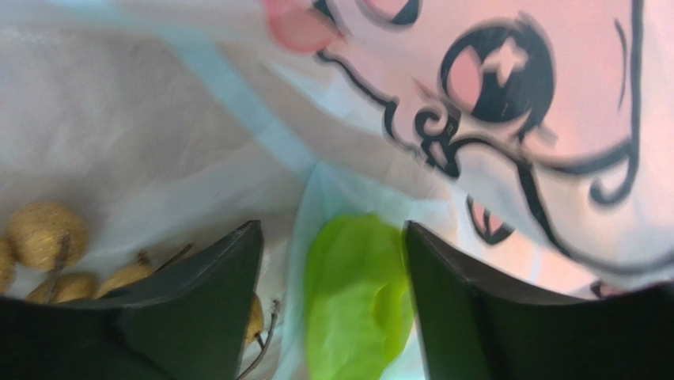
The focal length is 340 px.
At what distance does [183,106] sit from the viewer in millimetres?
119

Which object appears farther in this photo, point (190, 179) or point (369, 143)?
point (369, 143)

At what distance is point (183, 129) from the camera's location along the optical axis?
12.2cm

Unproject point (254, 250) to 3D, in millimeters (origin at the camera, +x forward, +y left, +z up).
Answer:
(135, 31, -25)

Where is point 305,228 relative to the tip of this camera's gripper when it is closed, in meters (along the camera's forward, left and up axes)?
(0.008, 0.012, -0.001)

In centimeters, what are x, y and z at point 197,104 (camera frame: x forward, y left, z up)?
(12.1, 4.8, 2.9)

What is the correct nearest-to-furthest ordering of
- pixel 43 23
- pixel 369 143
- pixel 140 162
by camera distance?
pixel 43 23
pixel 140 162
pixel 369 143

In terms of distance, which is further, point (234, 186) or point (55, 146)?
point (234, 186)

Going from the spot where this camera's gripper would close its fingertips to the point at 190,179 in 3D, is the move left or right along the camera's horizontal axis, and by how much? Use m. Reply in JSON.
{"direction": "left", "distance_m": 0.054}

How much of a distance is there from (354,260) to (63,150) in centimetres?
10.9

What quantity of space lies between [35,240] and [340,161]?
0.114 m

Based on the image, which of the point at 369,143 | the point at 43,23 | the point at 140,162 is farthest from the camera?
the point at 369,143

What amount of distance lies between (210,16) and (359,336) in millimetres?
132

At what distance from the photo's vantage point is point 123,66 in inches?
4.19

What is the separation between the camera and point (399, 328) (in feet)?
0.469

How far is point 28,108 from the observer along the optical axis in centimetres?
10.0

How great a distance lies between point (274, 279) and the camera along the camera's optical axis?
0.161 metres

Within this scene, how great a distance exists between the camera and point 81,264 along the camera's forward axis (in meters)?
0.123

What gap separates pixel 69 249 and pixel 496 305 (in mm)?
131

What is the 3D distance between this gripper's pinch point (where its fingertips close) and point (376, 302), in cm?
3.6

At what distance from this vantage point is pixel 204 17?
0.111 m

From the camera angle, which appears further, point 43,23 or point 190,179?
point 190,179

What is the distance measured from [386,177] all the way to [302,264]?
5.9cm

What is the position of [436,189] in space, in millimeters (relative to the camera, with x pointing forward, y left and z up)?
(194, -59, -1)

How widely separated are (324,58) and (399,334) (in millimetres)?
118

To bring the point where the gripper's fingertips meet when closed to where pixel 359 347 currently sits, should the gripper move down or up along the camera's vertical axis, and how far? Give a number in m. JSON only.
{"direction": "down", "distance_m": 0.049}

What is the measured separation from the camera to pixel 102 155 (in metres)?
0.113
